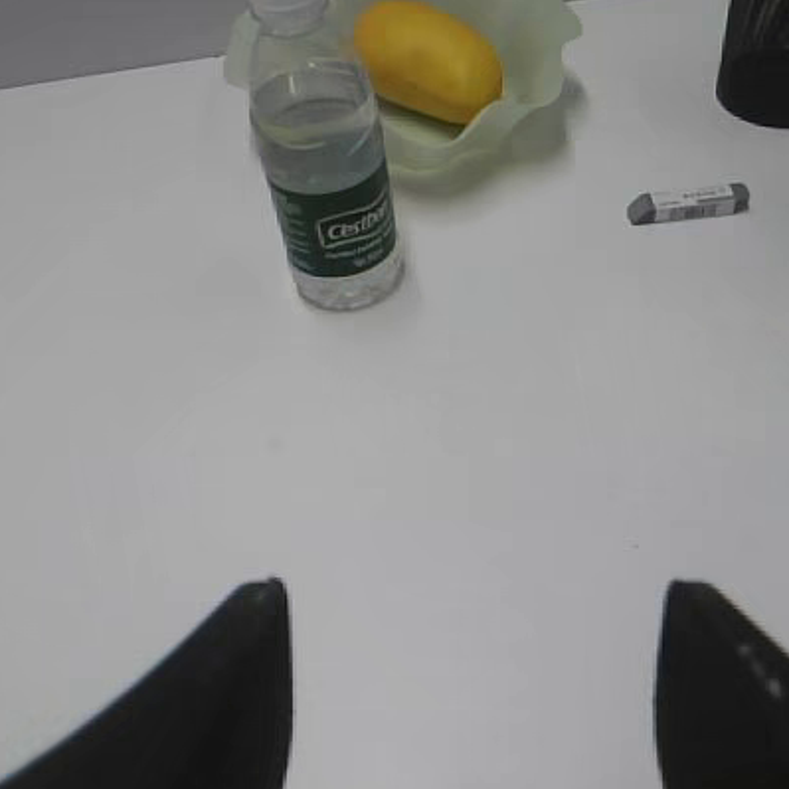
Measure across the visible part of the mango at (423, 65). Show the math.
Physical size ~ 6.0 cm
Opposite edges: (404, 105), (449, 15)
Size in pixels = sqrt((449 - 404)**2 + (105 - 15)**2) = 101 px
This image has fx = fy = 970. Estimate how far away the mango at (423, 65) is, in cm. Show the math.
Depth = focal length * physical size / size in pixels = 970 * 6.0 / 101 = 57.6 cm
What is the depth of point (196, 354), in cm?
49.3
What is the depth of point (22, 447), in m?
0.459
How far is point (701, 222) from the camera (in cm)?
53.8
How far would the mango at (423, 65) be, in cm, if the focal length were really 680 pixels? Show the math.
Depth = focal length * physical size / size in pixels = 680 * 6.0 / 101 = 40.4 cm
